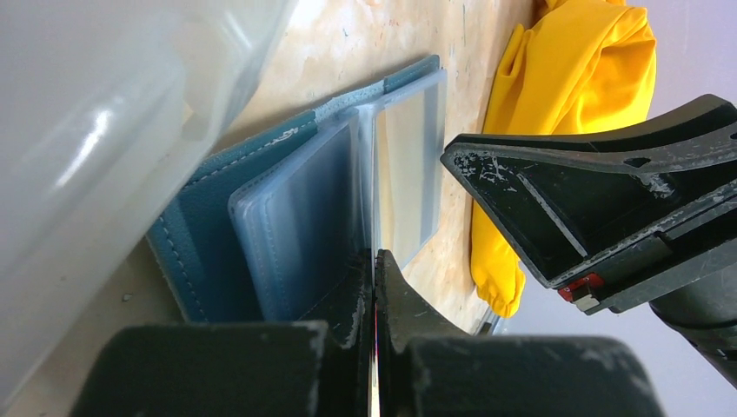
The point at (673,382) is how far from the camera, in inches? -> Looks like 24.4 inches.
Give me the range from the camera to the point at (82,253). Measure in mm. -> Maybe 69 millimetres.
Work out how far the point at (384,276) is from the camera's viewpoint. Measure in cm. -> Roughly 11.4 centimetres.
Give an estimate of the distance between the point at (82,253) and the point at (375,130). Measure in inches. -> 3.9 inches
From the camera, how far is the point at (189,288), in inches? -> The point at (189,288) sits about 3.4 inches away.
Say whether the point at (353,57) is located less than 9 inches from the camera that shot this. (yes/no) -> Yes.
